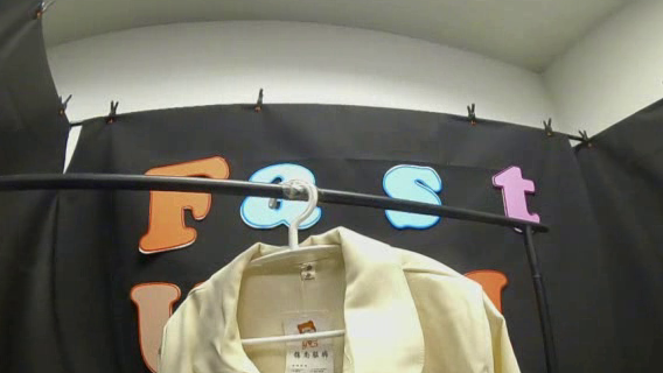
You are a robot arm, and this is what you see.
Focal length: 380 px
i need the depth for the spot at pixel (405, 310)
1: 0.12 m
2: 0.31 m
3: 0.19 m
Answer:
2
When you look at this photo, can you tell me which of the two, the spot at pixel (256, 84) or the spot at pixel (186, 121), is positioned farther away from the camera that took it?
1: the spot at pixel (256, 84)
2: the spot at pixel (186, 121)
Answer:
1
Camera distance of the spot at pixel (578, 65)?
1: 10.72 m
2: 2.37 m
3: 5.04 m
Answer:
2
What's the depth of the spot at pixel (321, 148) in this frame?
1: 1.27 m
2: 0.41 m
3: 0.72 m
Answer:
1
Please report the distance between the lens and the spot at pixel (613, 180).
1: 1.29 m
2: 1.83 m
Answer:
1
distance camera the spot at pixel (249, 81)
1: 1.12 m
2: 2.10 m
3: 3.92 m
4: 7.32 m
Answer:
2
